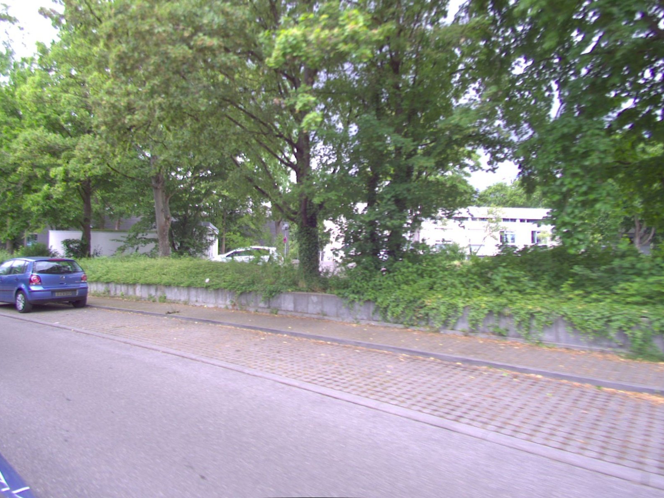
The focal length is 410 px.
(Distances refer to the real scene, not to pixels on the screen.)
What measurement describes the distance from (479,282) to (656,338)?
2733 millimetres

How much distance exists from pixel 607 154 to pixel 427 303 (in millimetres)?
3438

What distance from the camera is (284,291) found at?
9573mm

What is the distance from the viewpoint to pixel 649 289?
5.71 m

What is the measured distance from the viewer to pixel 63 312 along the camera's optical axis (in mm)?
11324

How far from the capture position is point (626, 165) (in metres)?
10.7

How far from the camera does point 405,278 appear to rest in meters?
7.86

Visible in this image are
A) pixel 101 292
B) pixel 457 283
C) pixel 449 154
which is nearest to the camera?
pixel 457 283

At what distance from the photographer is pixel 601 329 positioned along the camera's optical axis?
225 inches

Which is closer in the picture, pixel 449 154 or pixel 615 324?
pixel 615 324

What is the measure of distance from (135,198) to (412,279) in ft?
66.8

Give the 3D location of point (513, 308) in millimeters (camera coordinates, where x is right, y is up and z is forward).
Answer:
(2823, -892, 6566)

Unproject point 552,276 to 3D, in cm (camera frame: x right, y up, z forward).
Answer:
(408, -50, 783)

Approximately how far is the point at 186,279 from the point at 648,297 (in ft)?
34.7

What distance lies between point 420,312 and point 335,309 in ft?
6.38

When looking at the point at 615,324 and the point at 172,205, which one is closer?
the point at 615,324

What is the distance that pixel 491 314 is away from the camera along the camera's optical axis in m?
6.64

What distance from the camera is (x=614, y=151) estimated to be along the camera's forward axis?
6022 millimetres

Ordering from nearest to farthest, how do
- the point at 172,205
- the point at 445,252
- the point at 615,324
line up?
the point at 615,324, the point at 445,252, the point at 172,205

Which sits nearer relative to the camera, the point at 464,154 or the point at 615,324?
the point at 615,324

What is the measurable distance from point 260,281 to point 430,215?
450 centimetres

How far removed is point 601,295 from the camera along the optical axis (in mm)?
6414

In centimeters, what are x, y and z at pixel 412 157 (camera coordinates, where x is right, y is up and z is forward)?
(171, 190, 886)
